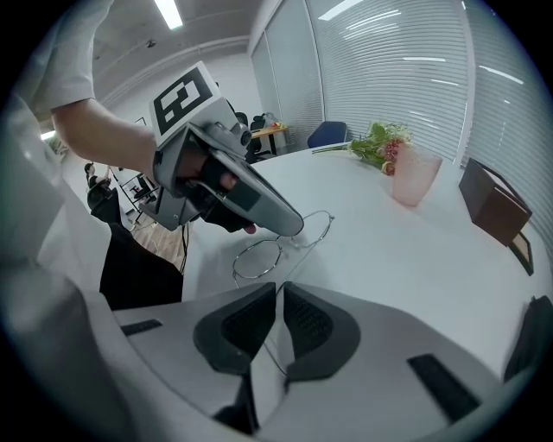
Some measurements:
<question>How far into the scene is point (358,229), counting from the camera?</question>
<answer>The depth is 6.8 in.</answer>
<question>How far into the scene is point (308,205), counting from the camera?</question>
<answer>The depth is 9.2 in.</answer>
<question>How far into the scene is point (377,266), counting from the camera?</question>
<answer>The depth is 5.0 in.</answer>
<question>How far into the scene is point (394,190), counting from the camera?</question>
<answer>The depth is 7.8 in.</answer>
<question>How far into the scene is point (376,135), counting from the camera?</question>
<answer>The depth is 11.1 in.</answer>
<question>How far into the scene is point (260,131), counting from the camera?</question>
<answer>The depth is 60.8 in.</answer>
